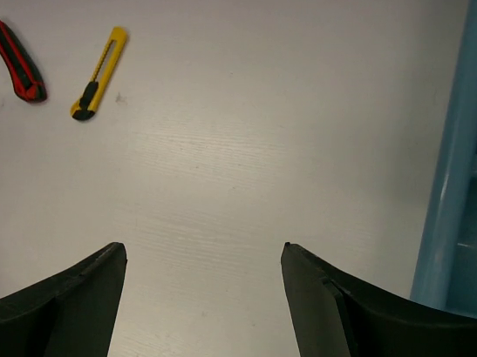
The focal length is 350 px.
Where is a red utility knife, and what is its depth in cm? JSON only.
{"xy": [29, 88], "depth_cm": 45.3}
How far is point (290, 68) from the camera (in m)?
0.36
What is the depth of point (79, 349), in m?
0.10
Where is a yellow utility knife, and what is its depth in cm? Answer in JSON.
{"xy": [85, 107], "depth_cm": 42.9}
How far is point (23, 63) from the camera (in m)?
0.46
